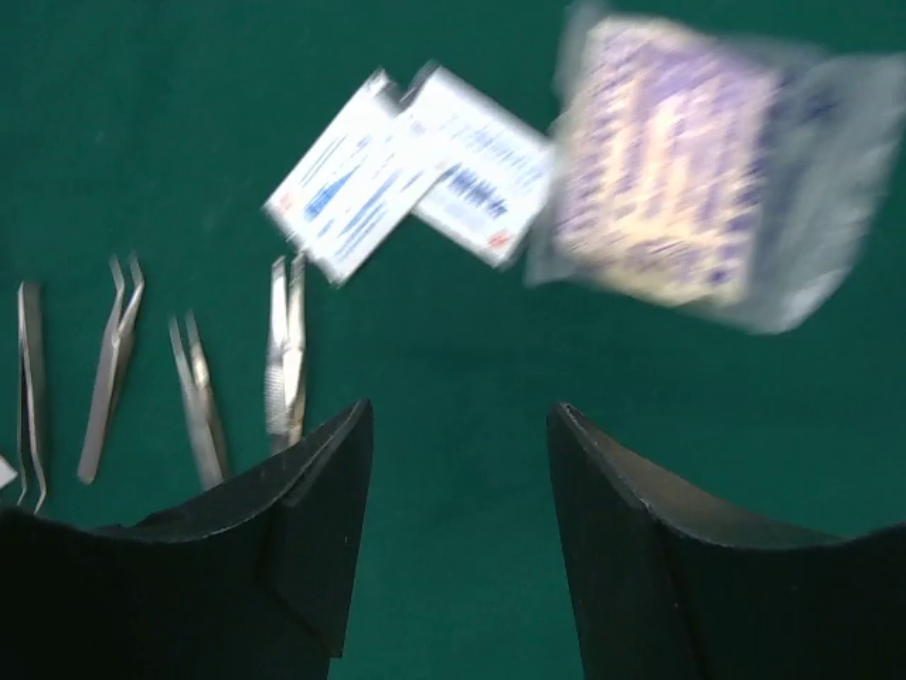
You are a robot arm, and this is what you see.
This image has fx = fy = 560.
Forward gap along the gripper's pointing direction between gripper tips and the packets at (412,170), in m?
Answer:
0.116 meters
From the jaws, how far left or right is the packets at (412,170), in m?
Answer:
Left 0.020 meters
